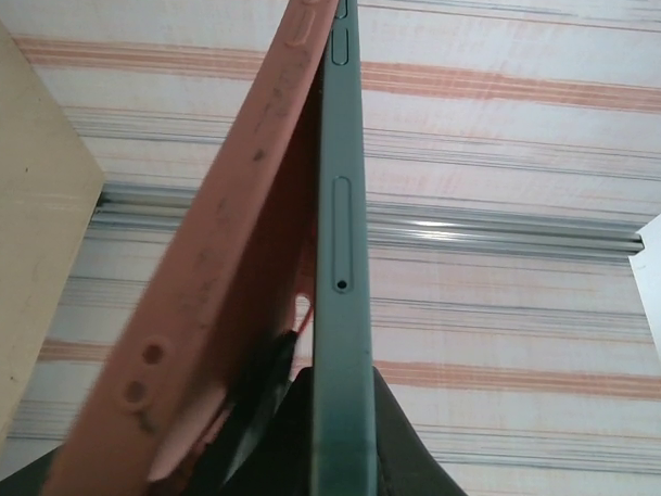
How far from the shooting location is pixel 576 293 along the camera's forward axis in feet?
2.401

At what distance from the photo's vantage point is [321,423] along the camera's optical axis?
0.204 ft

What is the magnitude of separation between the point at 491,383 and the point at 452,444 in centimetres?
11.2

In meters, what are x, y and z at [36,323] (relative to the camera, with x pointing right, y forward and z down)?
(-0.386, 0.552, 0.100)

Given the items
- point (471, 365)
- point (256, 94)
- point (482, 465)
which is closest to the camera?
point (256, 94)

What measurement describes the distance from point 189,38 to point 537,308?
2.161 feet

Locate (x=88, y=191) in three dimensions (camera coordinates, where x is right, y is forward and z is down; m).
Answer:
(-0.374, 0.649, -0.087)

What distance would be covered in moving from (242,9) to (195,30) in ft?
0.203

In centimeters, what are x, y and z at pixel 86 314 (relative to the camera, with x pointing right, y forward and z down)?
(-38.2, 65.9, 10.4)

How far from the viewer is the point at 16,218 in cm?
50.1

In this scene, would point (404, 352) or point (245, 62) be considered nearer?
point (245, 62)

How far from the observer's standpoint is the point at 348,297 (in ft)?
0.233

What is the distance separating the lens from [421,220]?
2.435 feet

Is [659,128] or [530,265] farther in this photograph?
[530,265]

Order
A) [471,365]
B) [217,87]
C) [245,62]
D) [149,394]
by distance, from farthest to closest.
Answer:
[471,365] > [217,87] > [245,62] > [149,394]

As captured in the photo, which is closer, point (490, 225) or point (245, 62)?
point (245, 62)

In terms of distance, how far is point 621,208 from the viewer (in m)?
0.704

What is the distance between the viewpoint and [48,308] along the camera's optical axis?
22.53 inches

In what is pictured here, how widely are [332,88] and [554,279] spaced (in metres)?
0.766

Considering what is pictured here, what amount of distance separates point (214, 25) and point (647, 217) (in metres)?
0.751

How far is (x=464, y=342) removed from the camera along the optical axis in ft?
2.230

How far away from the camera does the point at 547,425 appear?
629mm

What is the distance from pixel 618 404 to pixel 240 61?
0.735 m
